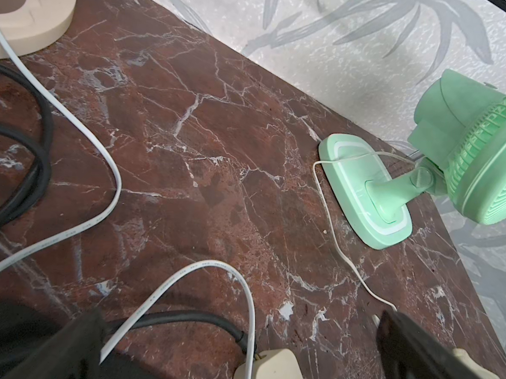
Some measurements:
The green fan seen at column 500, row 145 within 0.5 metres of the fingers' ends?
Yes
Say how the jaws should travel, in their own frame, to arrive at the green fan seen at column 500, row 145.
0.260 metres right; 0.026 metres down; 0.202 metres forward
